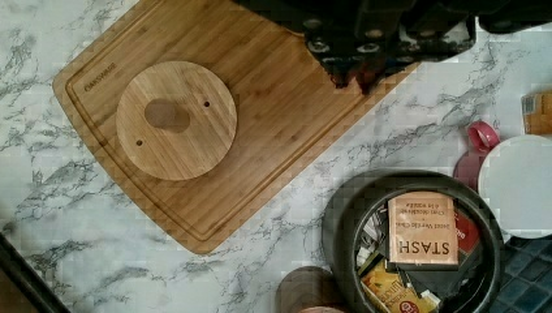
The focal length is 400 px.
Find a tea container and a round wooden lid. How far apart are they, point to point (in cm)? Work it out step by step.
Tea container: at (417, 245), depth ~ 37.8 cm
Round wooden lid: at (176, 119), depth ~ 41.9 cm
Difference across the image ~ 26.7 cm
Depth difference = 41.9 - 37.8 = 4.1 cm
Distance = sqrt(difference across the image**2 + depth difference**2) = sqrt(26.7**2 + 4.1**2) = 27.0 cm
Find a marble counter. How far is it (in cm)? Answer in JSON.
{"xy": [85, 215], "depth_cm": 51.5}
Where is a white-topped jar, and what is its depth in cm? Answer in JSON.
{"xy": [517, 181], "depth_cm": 43.2}
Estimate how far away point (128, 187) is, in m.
0.498
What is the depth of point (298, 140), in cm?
49.9
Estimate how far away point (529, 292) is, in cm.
39.2
